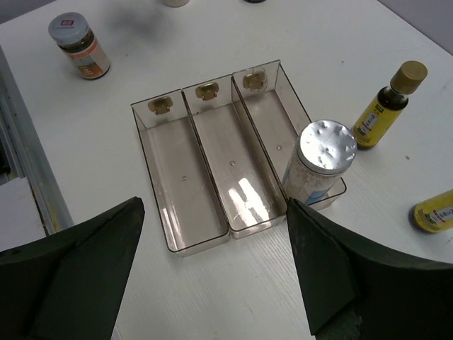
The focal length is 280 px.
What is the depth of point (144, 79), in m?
0.51
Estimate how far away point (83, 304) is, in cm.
8.8
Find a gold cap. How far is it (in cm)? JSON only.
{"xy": [413, 72], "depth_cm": 30.1}
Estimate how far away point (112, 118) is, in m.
0.48
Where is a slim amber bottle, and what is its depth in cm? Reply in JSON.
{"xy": [383, 111], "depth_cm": 35.0}
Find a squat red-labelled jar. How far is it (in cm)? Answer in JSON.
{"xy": [69, 30], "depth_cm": 43.8}
